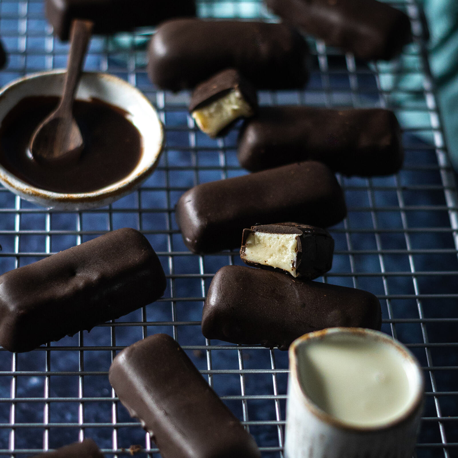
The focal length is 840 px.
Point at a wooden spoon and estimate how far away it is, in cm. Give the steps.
Pixel: (62, 121)
Endpoints: (50, 165), (85, 20)
Apparent size = √((85 - 50)² + (165 - 20)²) = 149 px
Actual size ≈ 6.8 cm
Depth = focal length × actual size / apparent size = 840 × 6.8 / 149 = 38.3 cm
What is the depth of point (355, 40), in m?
0.442
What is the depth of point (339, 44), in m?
0.450
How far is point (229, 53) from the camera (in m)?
0.415
